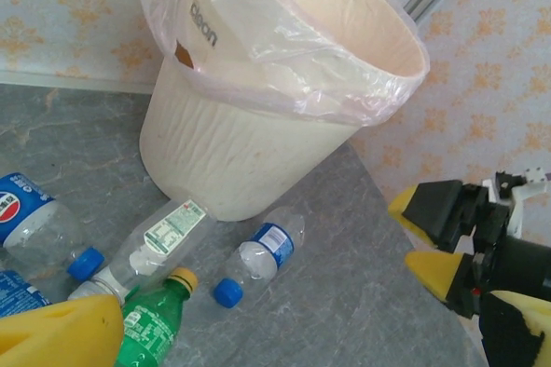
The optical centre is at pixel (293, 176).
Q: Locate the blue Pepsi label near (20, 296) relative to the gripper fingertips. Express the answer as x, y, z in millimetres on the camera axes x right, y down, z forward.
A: (-213, 59, 187)
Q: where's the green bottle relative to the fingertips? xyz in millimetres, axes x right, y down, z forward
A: (-128, 90, 233)
